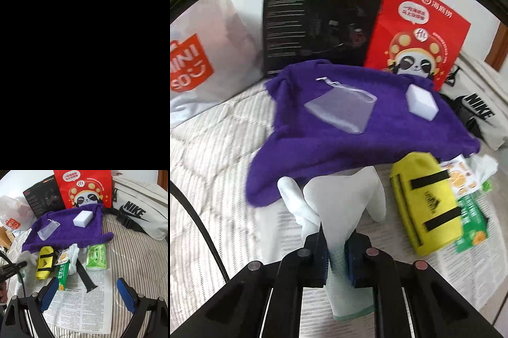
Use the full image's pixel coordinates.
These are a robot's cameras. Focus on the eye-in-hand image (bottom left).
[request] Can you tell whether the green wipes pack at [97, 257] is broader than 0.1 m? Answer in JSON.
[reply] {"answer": false}
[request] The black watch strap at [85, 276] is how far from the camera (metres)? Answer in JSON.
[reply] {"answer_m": 0.216}
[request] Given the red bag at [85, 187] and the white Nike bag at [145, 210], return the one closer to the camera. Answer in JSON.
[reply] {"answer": "white Nike bag"}
